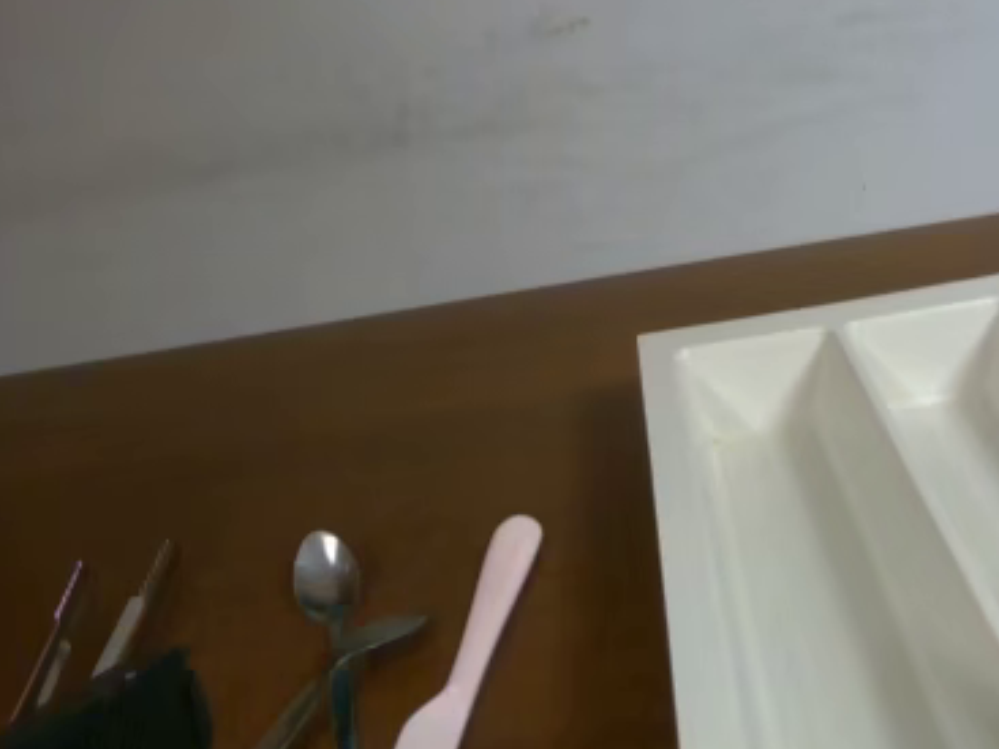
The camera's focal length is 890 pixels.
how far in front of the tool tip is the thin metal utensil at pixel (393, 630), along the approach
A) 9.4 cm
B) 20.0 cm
B)
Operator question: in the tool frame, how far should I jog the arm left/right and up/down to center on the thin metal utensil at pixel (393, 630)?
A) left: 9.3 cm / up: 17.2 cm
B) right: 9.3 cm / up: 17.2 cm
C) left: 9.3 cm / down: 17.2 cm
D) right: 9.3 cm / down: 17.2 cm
C)
